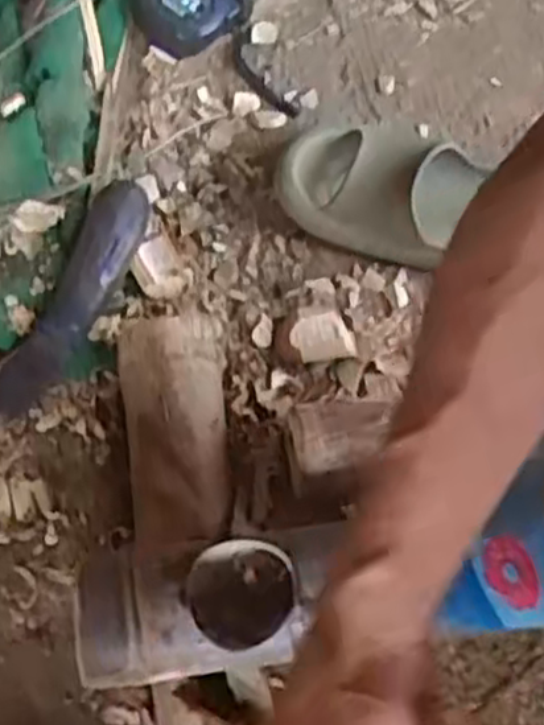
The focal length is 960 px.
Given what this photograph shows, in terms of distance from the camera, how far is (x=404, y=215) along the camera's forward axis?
739 mm

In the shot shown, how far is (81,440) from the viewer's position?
672 millimetres

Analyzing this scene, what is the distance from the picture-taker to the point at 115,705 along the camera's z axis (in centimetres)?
63.1

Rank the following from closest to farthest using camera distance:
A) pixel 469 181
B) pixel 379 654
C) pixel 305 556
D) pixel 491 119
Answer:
pixel 379 654 < pixel 305 556 < pixel 469 181 < pixel 491 119

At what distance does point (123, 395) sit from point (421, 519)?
33.7 centimetres

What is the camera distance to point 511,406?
1.320 ft

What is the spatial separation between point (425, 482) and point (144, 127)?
0.487m

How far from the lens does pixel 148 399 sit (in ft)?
2.165

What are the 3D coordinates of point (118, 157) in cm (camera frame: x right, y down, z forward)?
(-12.7, -16.8, 76.7)

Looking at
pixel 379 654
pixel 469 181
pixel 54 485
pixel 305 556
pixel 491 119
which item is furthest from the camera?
pixel 491 119

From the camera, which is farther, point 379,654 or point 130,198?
point 130,198

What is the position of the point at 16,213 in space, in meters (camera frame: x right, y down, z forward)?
(-0.196, -0.114, 0.719)

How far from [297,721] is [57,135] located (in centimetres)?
52.4

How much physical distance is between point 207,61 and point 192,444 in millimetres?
364

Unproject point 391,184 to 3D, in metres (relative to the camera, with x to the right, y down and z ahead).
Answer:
(0.093, -0.139, 0.739)

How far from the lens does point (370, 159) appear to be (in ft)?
2.449

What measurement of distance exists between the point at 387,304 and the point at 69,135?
29.2 centimetres

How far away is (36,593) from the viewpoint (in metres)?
0.647

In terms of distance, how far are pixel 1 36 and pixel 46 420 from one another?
35.5 centimetres

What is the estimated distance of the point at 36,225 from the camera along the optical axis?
0.717m

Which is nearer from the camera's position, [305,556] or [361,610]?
[361,610]

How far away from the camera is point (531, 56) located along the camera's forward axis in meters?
0.857
